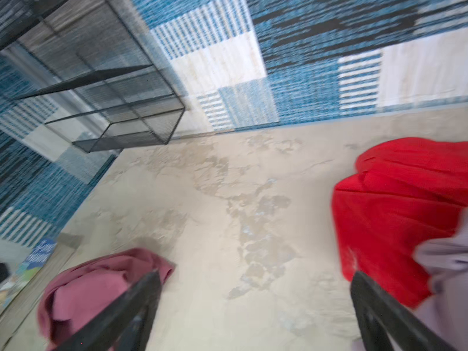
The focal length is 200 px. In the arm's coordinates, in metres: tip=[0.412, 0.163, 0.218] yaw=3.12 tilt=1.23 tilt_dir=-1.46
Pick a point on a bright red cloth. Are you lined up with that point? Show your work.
Bright red cloth: pixel (397, 205)
Where the gripper would land if lowered vertically: (312, 333)
Gap right in the image ≈ 0.123 m
Gap up in the image ≈ 0.095 m
Image right, in the arm's axes = (cos(yaw), sin(yaw)) = (cos(3.12), sin(3.12)) = (-1.000, 0.022)
Image up, in the arm's axes = (-sin(yaw), cos(yaw)) = (-0.022, -1.000)
Move = gap right * image right + gap up * image up = 0.123 * (-1.000, 0.022) + 0.095 * (-0.022, -1.000) = (-0.125, -0.092) m
Goal = tip + move = (0.412, 0.163) + (-0.125, -0.092) = (0.287, 0.071) m
Length of the move = sqrt((-0.125)^2 + (-0.092)^2) = 0.155 m
Lined up (within 0.02 m)? 0.155 >= 0.02, so no
